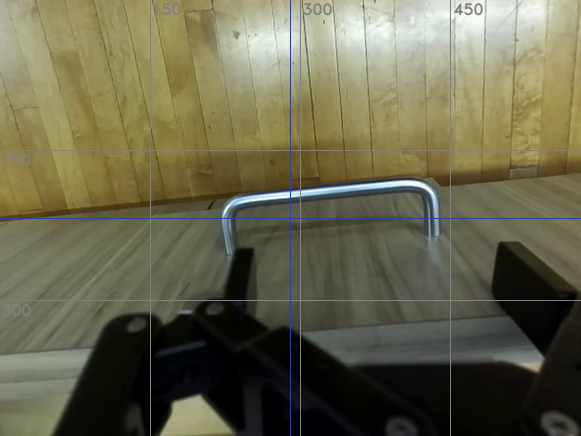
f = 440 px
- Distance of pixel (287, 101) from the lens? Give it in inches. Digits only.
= 36.4
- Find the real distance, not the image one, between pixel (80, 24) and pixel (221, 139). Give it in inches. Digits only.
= 14.7
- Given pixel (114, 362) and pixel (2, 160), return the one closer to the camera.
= pixel (114, 362)
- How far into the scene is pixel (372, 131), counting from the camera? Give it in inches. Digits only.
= 36.1
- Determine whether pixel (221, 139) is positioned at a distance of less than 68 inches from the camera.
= yes
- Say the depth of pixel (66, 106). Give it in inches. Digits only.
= 38.7
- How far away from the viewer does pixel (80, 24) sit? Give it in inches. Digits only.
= 36.6
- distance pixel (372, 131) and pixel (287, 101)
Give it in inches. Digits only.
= 7.4
